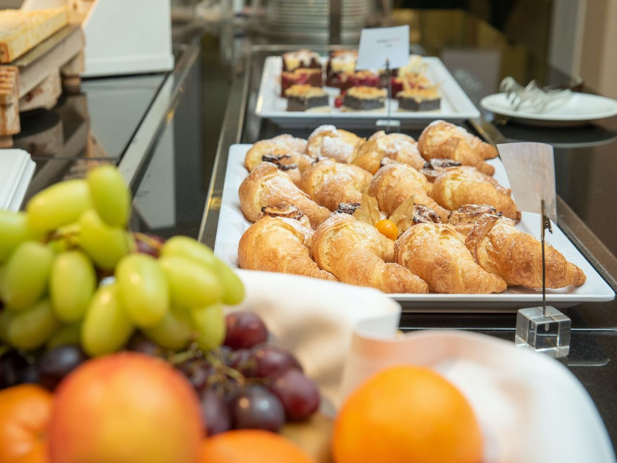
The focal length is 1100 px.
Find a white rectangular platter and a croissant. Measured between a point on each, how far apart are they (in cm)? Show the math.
White rectangular platter: at (430, 302), depth ~ 101.8 cm
Croissant: at (518, 255), depth ~ 105.3 cm
Gap across the image ~ 9.8 cm
Depth gap = 105.3 - 101.8 = 3.5 cm
Straight-line distance = sqrt(gap across the image**2 + depth gap**2) = sqrt(9.8**2 + 3.5**2) = 10.4 cm
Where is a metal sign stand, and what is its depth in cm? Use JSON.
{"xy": [544, 317], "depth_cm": 96.0}
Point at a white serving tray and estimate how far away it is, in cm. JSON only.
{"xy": [362, 119], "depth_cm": 175.8}
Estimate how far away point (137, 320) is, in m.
0.652
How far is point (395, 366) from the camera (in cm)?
68.1
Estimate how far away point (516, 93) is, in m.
1.756
